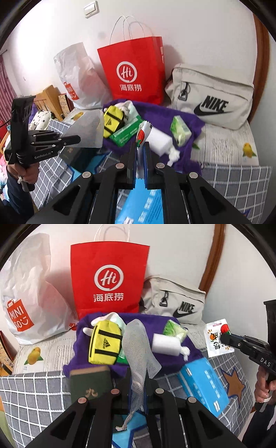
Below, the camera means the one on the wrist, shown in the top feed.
**Question:** How far away from the viewer does the green packet located at column 126, row 131 sit? Round it.
**Answer:** Approx. 13 in.

**Question:** From where this photo was taken, how far away is the yellow pouch located at column 113, row 121? Round it.
**Answer:** Approx. 14 in.

**Question:** Camera distance of pixel column 93, row 155? Round it.
**Answer:** Approx. 12 in.

**Question:** need distance the red bag located at column 133, row 70 to the blue box located at column 146, row 204
Round it.
**Answer:** Approx. 15 in.

**Question:** I want to know how far pixel column 230, row 130 is from the yellow pouch located at column 113, row 121. Round it.
**Answer:** Approx. 17 in.

